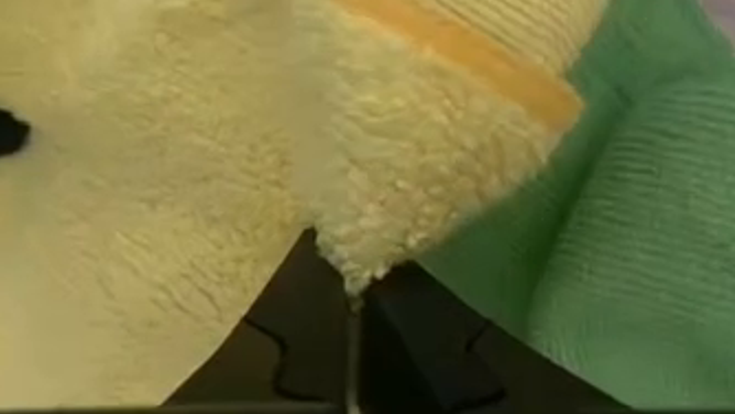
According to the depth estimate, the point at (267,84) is 11.9 centimetres from the camera.
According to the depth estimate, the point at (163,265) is 14.2 centimetres from the camera.
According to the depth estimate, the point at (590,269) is 16.9 centimetres from the camera.
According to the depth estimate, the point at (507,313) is 17.5 centimetres from the camera.
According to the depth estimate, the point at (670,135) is 16.7 centimetres from the camera.
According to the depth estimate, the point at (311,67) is 11.2 centimetres from the camera.
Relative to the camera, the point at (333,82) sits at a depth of 10.9 centimetres.
